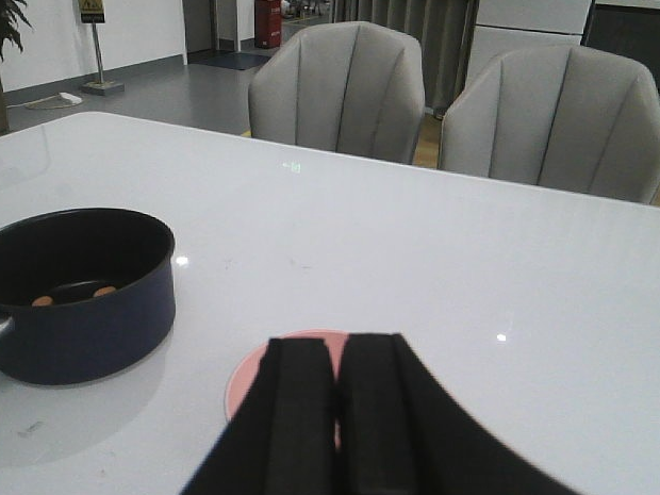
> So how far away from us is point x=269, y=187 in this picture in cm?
81.8
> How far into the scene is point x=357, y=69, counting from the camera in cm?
122.6
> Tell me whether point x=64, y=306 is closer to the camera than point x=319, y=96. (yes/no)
Yes.
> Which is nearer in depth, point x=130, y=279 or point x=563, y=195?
point x=130, y=279
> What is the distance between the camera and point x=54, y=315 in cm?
39.9
